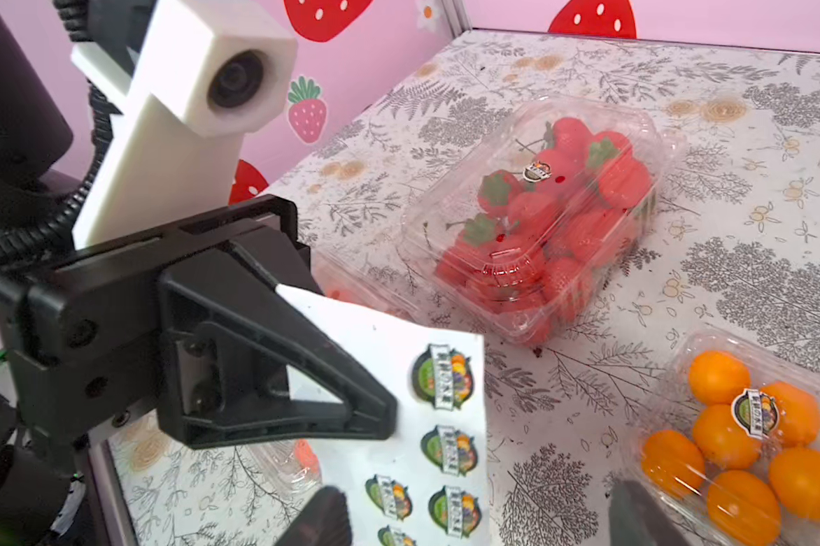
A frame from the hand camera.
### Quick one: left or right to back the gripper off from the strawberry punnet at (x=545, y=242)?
left

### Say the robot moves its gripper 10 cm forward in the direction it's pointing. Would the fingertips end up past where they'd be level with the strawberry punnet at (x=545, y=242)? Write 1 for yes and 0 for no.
0

